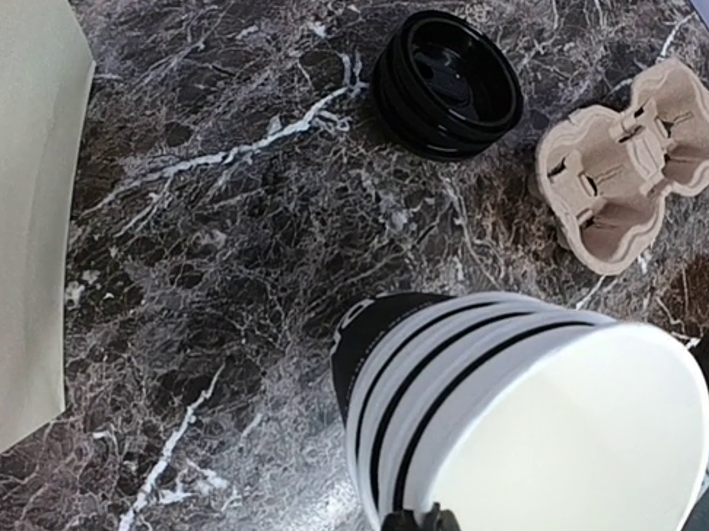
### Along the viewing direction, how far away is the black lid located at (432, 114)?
Roughly 25.5 cm from the viewpoint.

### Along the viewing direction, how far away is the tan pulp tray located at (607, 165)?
Roughly 34.1 cm from the viewpoint.

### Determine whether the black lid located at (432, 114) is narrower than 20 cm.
Yes

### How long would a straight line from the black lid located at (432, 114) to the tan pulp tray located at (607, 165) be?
I'd say 15.8 cm.

